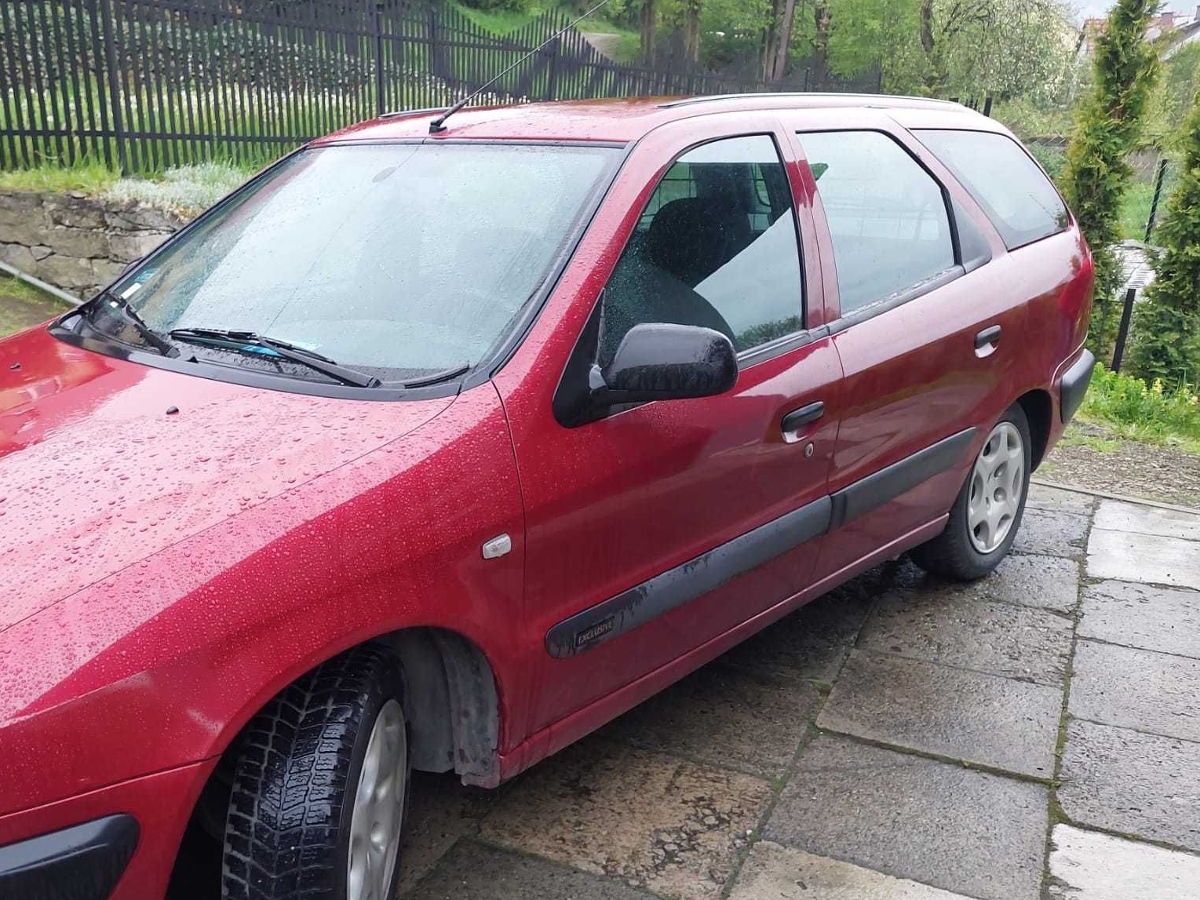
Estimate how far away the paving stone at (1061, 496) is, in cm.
576.2
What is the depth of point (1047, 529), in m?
5.266
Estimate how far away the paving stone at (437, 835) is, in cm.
308.2
